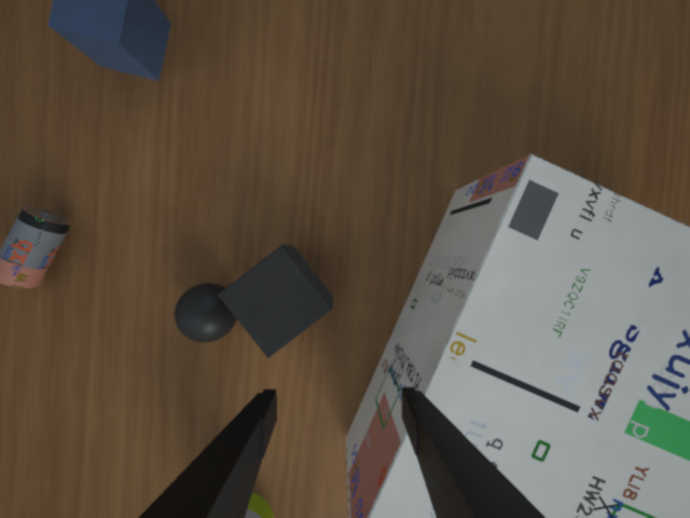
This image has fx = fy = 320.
**Depth reading at the ball at column 203, row 314 in inches? Roughly is fine.**
8 inches

**In this image, is the cube at column 277, row 299 over 11 inches away from the camera? (Y/N)**
N

**Can you tell how far the box at column 541, row 352 is from the camera in inches? Roughly is fine.**
6 inches

**Please determine how far apart the ball at column 203, row 314 and the battery at column 31, row 247 are. Give it in inches. Roughly is fine.**
5 inches

**Which is nearer to the camera, would you say: the battery at column 31, row 247 or pixel column 619, row 515?**
Pixel column 619, row 515

**At what distance from the camera does the block at column 115, row 32 appear in inches? Roughly is fine.**
7 inches

**Estimate the extra distance from the camera to pixel column 507, row 10 compared with pixel column 557, row 417. Give it in inches. Roughly is fine.**
3 inches

